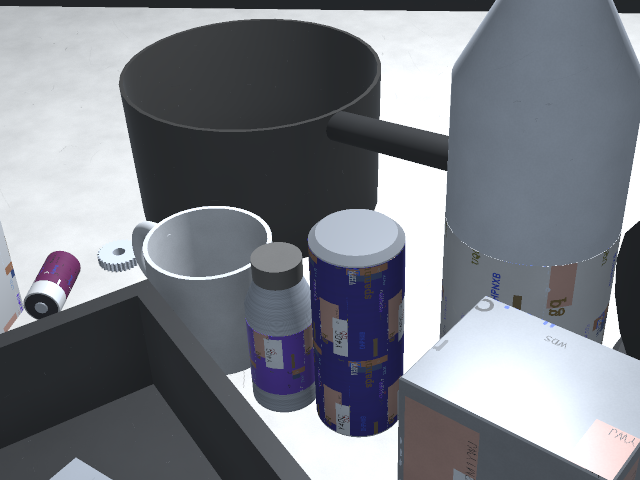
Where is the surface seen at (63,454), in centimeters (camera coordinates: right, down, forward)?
(-15.2, 12.7, 57.6)

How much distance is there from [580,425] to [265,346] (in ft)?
0.803

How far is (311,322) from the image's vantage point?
57.6 centimetres

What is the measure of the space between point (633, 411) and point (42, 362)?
343 mm

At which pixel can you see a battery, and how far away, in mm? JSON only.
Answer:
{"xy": [52, 285], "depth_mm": 678}

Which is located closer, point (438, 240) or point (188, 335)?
point (188, 335)

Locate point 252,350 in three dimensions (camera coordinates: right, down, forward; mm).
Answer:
(-41, 67, 586)

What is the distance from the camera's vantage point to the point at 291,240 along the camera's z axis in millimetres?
722

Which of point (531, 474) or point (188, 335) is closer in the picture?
point (531, 474)

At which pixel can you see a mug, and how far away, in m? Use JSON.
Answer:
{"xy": [205, 255], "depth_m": 0.673}

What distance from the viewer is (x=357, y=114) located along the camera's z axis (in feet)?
2.295

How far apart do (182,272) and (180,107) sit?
0.215m

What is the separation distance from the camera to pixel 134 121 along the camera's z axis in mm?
707

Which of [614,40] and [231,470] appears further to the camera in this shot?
[231,470]

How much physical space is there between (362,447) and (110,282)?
247 mm

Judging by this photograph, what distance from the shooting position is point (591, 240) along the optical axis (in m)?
0.456

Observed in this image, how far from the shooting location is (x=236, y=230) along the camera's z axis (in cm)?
65.8

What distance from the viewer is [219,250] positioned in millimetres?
672

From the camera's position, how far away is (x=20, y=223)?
789 mm
